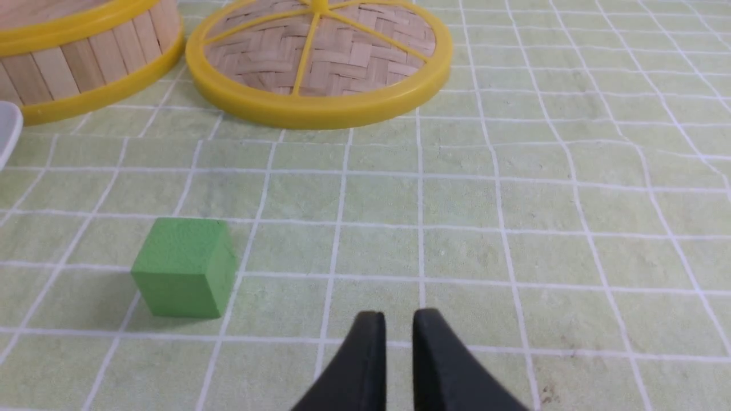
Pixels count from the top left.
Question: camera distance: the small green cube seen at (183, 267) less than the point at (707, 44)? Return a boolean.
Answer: true

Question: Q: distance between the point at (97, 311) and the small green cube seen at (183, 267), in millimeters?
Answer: 62 millimeters

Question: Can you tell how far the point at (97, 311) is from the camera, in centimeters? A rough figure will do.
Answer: 26 centimeters

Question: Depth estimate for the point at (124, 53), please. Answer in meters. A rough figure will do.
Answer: 0.38 meters

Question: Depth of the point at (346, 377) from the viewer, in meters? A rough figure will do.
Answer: 0.09 meters

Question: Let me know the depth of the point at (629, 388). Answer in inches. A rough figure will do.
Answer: 9 inches

